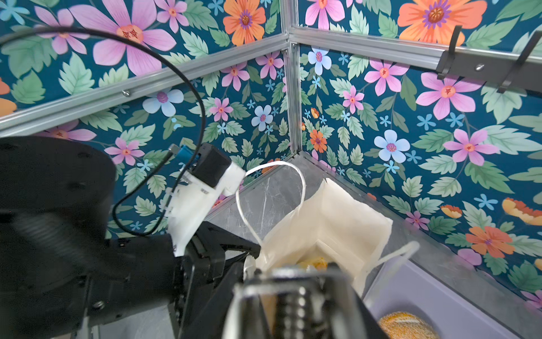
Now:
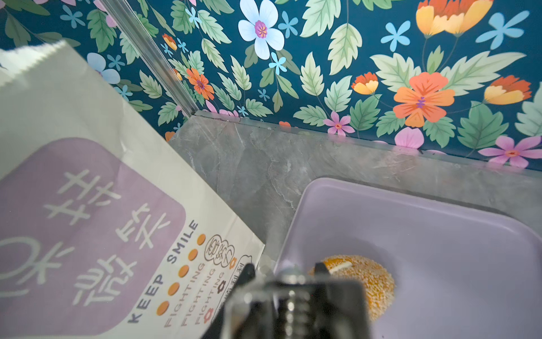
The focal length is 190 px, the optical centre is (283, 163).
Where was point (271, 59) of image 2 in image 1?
[387, 162]
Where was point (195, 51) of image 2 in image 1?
[330, 127]
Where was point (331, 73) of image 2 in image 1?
[429, 192]
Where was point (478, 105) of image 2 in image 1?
[529, 264]
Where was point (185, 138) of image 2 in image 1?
[294, 173]
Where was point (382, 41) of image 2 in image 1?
[475, 198]
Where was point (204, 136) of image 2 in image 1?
[310, 178]
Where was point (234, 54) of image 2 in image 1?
[361, 145]
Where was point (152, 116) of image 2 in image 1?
[274, 146]
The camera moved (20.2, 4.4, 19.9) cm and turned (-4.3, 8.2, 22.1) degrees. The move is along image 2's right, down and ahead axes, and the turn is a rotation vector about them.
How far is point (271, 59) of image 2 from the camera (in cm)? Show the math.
In image 1: (387, 162)
Lens distortion: small, but non-square pixels can throw off triangulation
Estimated depth ≈ 34.5 cm
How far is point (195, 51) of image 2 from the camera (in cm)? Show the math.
In image 1: (330, 127)
Lens distortion: small, but non-square pixels can throw off triangulation
Estimated depth ≈ 42.1 cm
